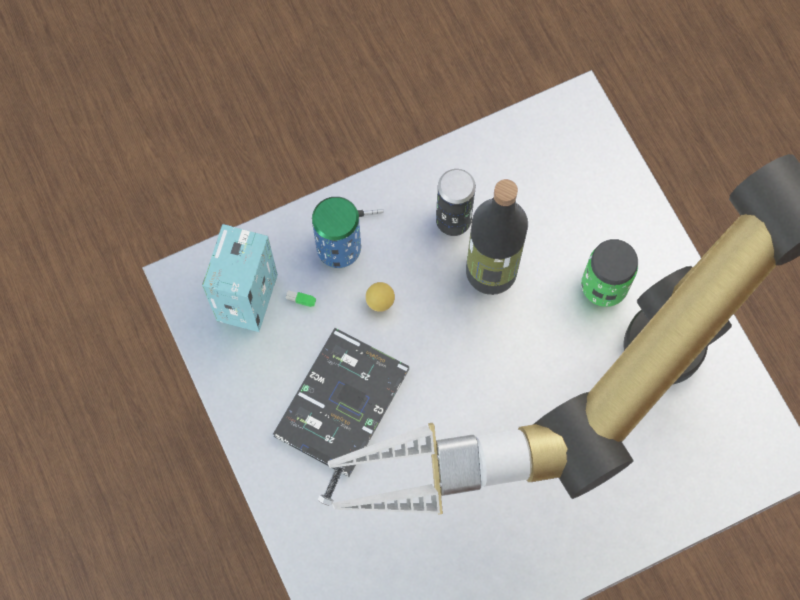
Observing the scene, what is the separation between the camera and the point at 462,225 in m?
2.028

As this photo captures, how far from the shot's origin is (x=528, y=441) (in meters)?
1.635

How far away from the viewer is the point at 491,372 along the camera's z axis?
78.76 inches

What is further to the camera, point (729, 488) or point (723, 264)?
point (729, 488)

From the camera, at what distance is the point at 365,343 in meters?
1.997

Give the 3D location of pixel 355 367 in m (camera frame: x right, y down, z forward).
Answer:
(-0.063, 0.096, 1.986)

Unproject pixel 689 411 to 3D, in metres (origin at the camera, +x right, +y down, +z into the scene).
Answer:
(0.410, 0.158, 1.982)

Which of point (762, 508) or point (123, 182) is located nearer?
point (762, 508)

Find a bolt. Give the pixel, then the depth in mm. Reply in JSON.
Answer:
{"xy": [331, 487], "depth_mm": 1613}

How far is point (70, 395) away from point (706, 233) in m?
1.340

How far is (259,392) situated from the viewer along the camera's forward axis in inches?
78.42

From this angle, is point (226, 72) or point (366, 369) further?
point (226, 72)

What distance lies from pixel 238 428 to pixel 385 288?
287 mm

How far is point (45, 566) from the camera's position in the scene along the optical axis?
2689 mm

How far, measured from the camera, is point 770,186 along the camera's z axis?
1.589 m

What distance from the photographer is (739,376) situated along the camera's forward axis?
1998 mm

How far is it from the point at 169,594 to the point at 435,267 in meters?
0.999

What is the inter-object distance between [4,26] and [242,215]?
69.7 cm
